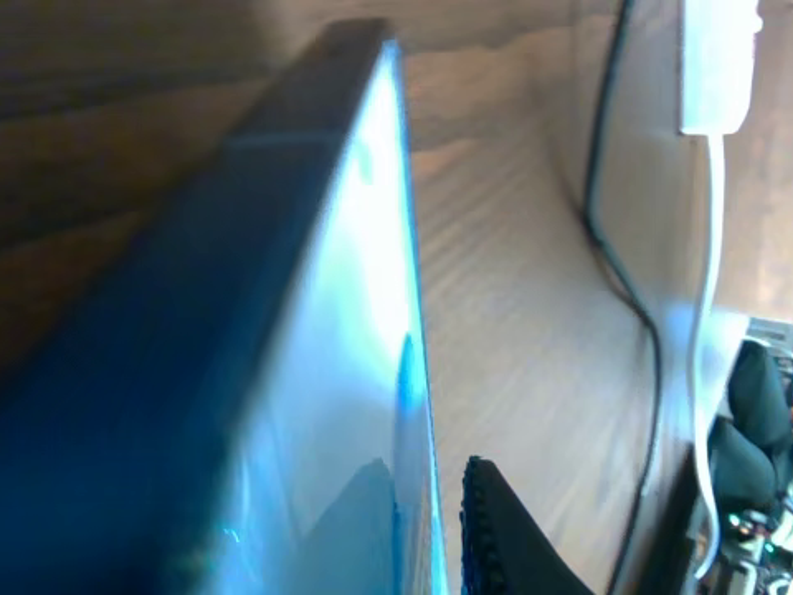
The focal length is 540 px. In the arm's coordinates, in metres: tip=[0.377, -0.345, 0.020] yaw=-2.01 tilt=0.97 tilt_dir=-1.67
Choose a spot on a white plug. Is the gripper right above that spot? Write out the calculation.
White plug: at (716, 113)
Spot straight below the gripper: (345, 458)
Offset right in the picture ~ 0.269 m
Offset up in the picture ~ 0.099 m
Picture right, in the arm's axes = (cos(yaw), sin(yaw)) = (cos(-2.01), sin(-2.01)) = (-0.425, -0.905)
Picture up, in the arm's axes = (-sin(yaw), cos(yaw)) = (0.905, -0.425)
Move = offset right * picture right + offset up * picture up = 0.269 * (-0.425, -0.905) + 0.099 * (0.905, -0.425) = (-0.025, -0.286) m
Target = tip + move = (0.377, -0.345) + (-0.025, -0.286) = (0.352, -0.631) m
Length of the move = sqrt((-0.025)**2 + (-0.286)**2) = 0.287 m
Lined up (within 0.02 m)? 0.287 >= 0.02, so no
